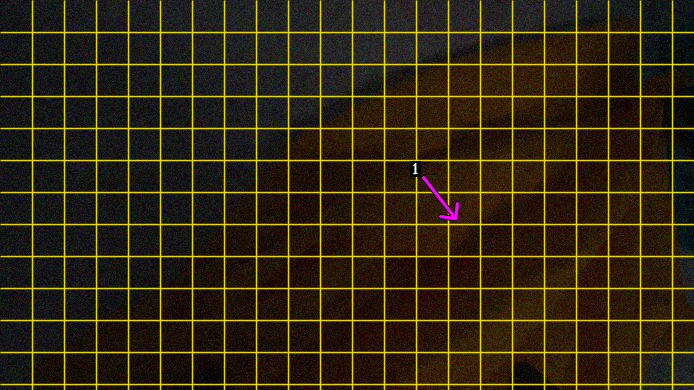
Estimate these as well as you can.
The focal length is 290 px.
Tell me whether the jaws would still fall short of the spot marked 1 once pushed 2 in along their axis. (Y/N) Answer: Y
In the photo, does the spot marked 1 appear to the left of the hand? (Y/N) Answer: N
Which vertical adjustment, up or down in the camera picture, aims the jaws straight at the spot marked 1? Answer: Up
